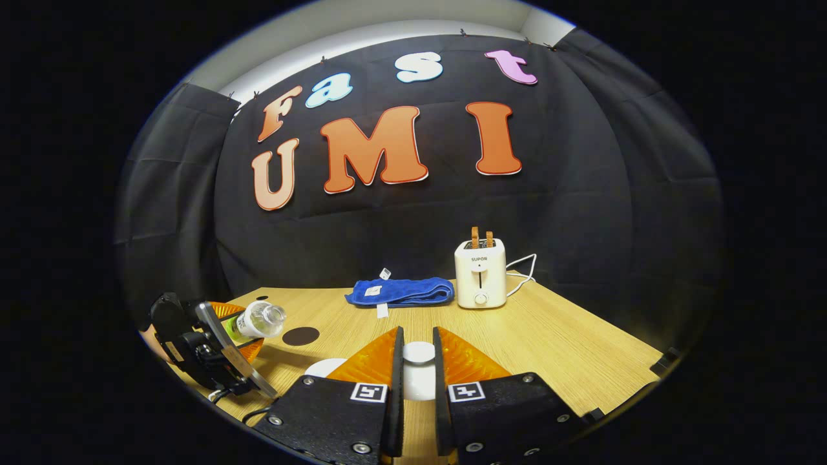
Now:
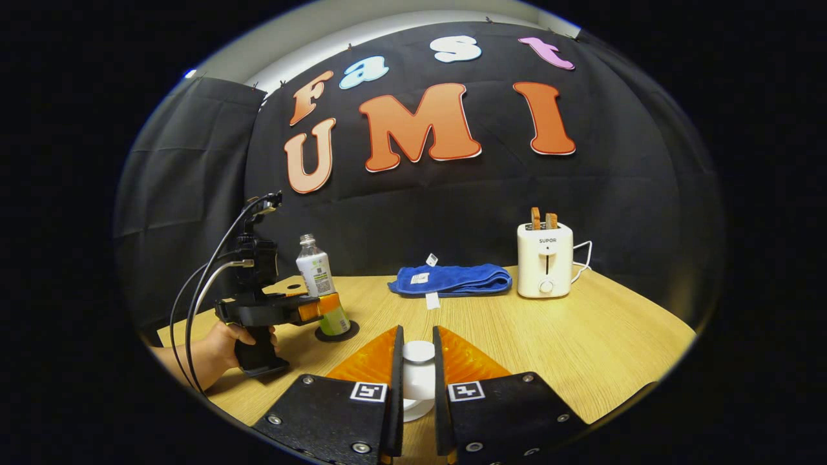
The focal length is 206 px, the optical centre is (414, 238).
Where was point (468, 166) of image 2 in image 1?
[417, 188]
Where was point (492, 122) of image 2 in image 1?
[440, 145]
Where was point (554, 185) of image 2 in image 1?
[497, 204]
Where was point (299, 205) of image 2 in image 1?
[265, 221]
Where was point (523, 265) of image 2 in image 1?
[460, 280]
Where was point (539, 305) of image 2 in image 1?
[476, 315]
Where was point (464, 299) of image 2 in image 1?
[410, 310]
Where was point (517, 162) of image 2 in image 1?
[462, 183]
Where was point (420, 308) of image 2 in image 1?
[371, 317]
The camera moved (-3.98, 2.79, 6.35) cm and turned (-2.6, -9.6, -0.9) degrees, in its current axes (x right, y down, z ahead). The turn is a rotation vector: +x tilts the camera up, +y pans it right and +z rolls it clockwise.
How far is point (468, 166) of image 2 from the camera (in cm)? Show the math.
In image 1: (417, 188)
Lens distortion: too large to triangulate
Depth ≈ 50.9 cm
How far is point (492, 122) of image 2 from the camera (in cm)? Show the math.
In image 1: (440, 145)
Lens distortion: too large to triangulate
Depth ≈ 45.8 cm
